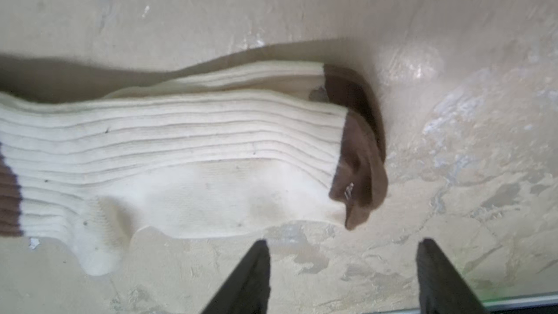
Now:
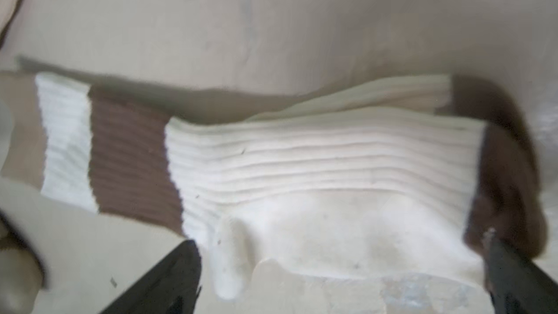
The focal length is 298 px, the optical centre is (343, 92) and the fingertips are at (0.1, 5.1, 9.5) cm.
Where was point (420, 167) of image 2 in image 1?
[295, 141]
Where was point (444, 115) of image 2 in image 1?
[315, 100]
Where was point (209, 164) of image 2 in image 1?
[61, 146]
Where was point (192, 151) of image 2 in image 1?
[34, 133]
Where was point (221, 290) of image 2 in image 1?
[93, 268]
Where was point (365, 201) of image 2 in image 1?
[247, 169]
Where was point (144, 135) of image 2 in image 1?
out of view
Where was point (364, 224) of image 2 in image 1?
[246, 188]
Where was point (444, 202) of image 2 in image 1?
[315, 168]
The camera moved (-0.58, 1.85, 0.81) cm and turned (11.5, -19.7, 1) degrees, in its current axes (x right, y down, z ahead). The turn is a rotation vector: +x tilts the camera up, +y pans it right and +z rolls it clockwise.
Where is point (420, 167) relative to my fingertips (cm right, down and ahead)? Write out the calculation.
Same point in image 1: (295, 141)
Lens distortion: small
Corrected for the turn = (295, 141) rotated by (-11.5, 19.7, -1) degrees = (401, 206)
Disparity in y = 206 - 167 = 39 px
Pixels from centre = 206 - 92 = 114 px
Depth = (focal length × move down - pixels from centre × move ahead) / disparity = (298 × 1.85 - 114 × 0.81) / 39 = (551.3 - 92.34) / 39 = 458.96 / 39 = 11.8 cm
Right of the camera ≈ 3.1 cm
Down from the camera ≈ 2.8 cm
Offset = (right, down, depth) - fingertips = (3.1, 2.8, 11.8) - (0.1, 5.1, 9.5) = (3.0, -2.3, 2.3) cm
Would closing now pinch that exact spot? no
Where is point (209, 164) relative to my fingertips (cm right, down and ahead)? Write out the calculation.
Same point in image 1: (61, 146)
Lens distortion: small
Corrected for the turn = (61, 146) rotated by (-11.5, 19.7, -1) degrees = (205, 196)
Disparity in y = 196 - 164 = 32 px
Pixels from centre = 196 - 92 = 104 px
Depth = (focal length × move down - pixels from centre × move ahead) / disparity = (298 × 1.85 - 104 × 0.81) / 32 = (551.3 - 84.24) / 32 = 467.06 / 32 = 14.6 cm
Right of the camera ≈ -6.6 cm
Down from the camera ≈ 3.3 cm
Offset = (right, down, depth) - fingertips = (-6.6, 3.3, 14.6) - (0.1, 5.1, 9.5) = (-6.7, -1.8, 5.1) cm
Would closing now pinch that exact spot? no
